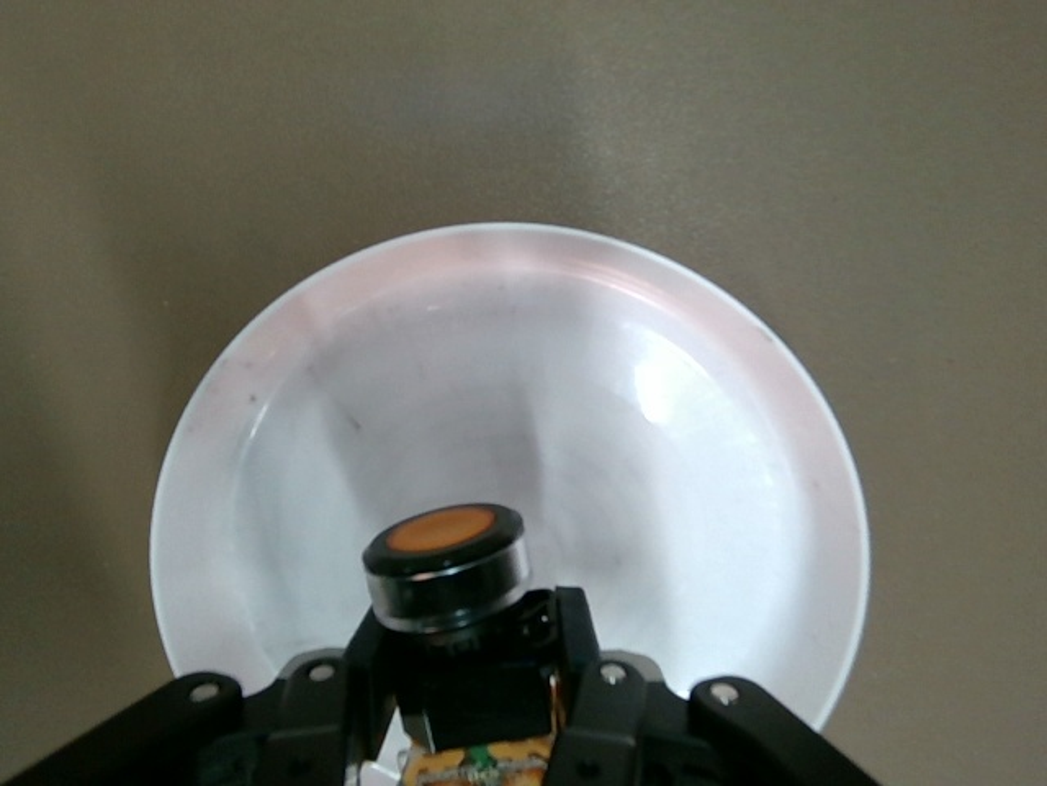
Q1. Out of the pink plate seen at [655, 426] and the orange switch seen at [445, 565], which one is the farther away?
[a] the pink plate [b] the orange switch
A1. a

